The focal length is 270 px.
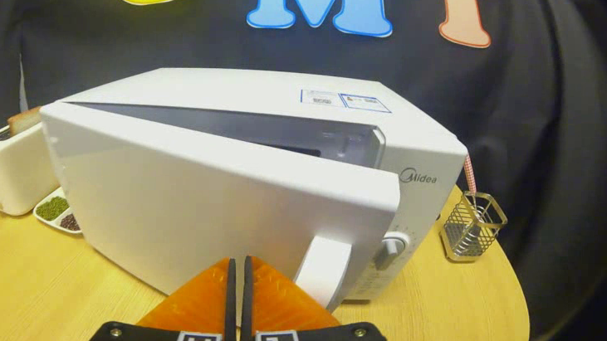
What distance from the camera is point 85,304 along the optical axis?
212 mm

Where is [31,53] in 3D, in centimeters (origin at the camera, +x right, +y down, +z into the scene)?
(-89.1, -45.7, 47.7)

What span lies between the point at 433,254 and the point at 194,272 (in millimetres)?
364

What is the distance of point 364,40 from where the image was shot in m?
0.550

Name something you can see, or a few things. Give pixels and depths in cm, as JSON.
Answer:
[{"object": "small dish", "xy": [58, 211], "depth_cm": 33.0}, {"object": "microwave door", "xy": [219, 202], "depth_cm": 14.1}]

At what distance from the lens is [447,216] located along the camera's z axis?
1.602ft

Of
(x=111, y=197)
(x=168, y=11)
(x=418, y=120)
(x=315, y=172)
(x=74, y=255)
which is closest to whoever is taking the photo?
(x=315, y=172)

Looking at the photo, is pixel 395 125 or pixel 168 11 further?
pixel 168 11

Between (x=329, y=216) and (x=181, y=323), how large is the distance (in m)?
0.084

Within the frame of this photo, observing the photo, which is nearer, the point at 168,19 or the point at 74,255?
the point at 74,255

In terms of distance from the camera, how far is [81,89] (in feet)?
1.915

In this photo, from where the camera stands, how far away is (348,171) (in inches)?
5.29

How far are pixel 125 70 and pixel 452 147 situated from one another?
768mm

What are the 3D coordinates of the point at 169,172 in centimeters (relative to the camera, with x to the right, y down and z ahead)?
(-7.5, 0.2, 14.1)

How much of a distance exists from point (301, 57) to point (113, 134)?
52.8cm

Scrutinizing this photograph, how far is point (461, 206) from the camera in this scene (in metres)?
0.421

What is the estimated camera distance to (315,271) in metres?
0.123

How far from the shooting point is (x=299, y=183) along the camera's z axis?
0.124 metres
